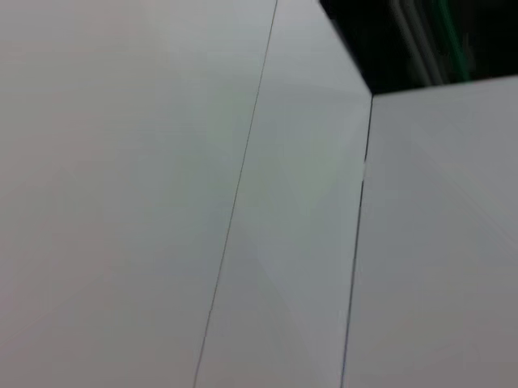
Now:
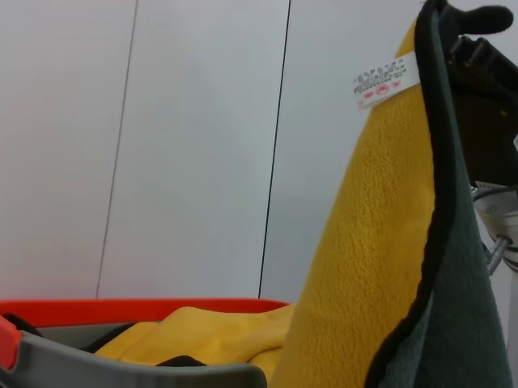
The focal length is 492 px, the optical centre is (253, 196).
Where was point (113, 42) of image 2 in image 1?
[200, 289]
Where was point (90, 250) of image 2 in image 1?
out of view
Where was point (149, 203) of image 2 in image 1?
out of view
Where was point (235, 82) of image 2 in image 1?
[307, 305]
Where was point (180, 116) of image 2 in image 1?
[254, 350]
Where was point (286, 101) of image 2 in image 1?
[356, 317]
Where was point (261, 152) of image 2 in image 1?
[331, 375]
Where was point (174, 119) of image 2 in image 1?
[248, 354]
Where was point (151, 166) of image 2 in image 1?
out of view
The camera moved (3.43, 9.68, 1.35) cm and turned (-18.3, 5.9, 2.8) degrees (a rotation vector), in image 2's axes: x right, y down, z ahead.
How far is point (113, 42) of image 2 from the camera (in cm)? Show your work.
Same point in image 1: (200, 289)
Lens distortion: small
With the camera's turn undone = (200, 289) rotated by (18.3, -5.9, -2.8) degrees = (149, 134)
Disparity in y = 134 - 42 = 92 px
Pixels from centre = 134 - 196 = -62 px
Depth = (focal length * move down - pixels from centre * move ahead) / disparity = (492 * 9.68 - (-62) * 1.35) / 92 = (4762.56 - (-83.7)) / 92 = 4846.26 / 92 = 52.7 cm
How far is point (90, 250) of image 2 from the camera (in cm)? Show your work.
Same point in image 1: out of view, so can't triangulate
Depth by eye ≈ 51.7 cm
